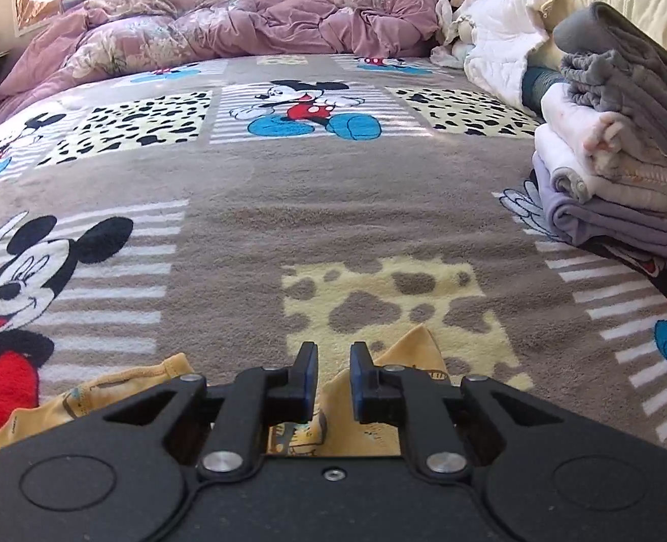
The camera is separated from the surface at (477,160) by 44 cm.
Between the surface at (613,140) and the surface at (486,541), the more distant from the lens is the surface at (613,140).
The camera is separated from the surface at (446,352) by 22 cm.
The camera is separated from the surface at (474,160) by 44 cm.
